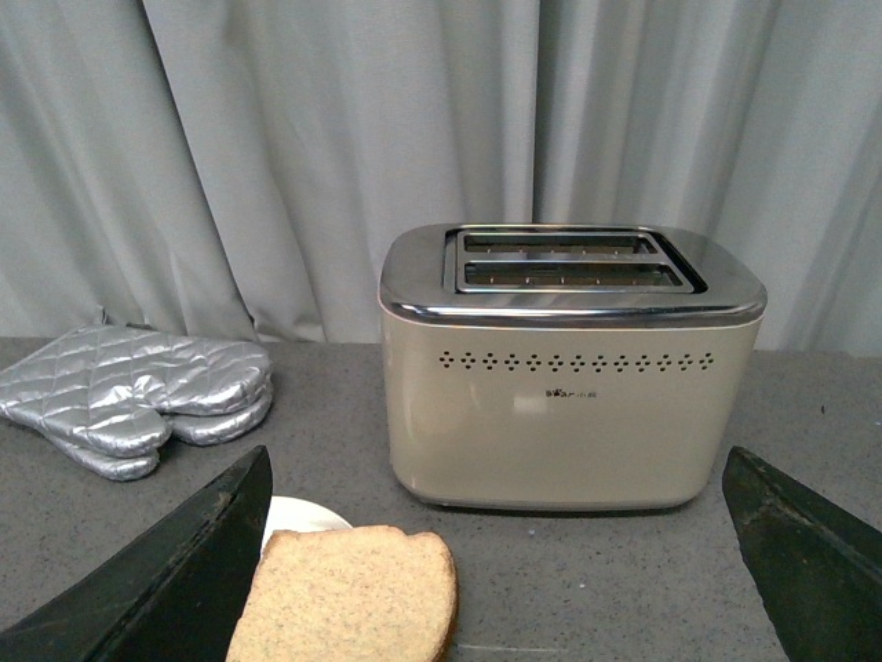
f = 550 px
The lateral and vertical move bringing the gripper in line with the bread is 0.053 metres to the left and 0.233 metres down.
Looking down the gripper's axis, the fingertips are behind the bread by 0.135 metres.
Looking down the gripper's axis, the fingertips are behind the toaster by 0.207 metres.
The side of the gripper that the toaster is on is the right.
